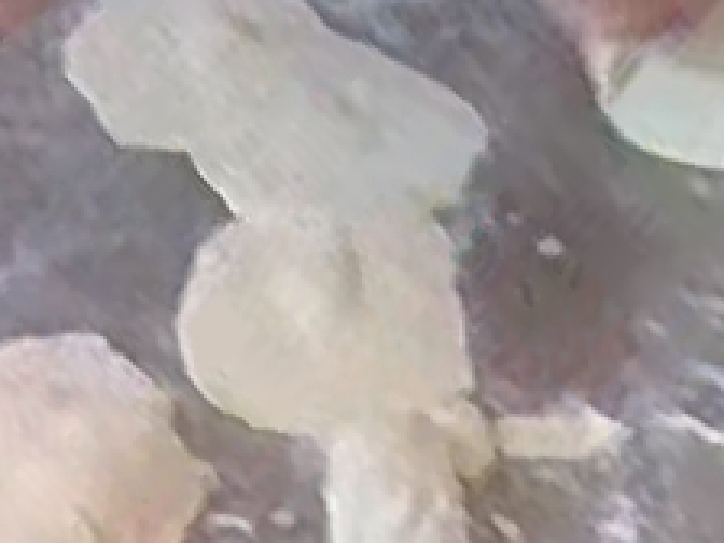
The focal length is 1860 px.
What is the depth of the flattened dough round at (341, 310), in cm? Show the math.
Opposite edges: (175, 330), (468, 330)
Real size ≈ 10.6 cm
Size in the image = 468 − 175 = 293 px
Depth = focal length × real size / size in the image = 1860 × 10.6 / 293 = 67.3 cm
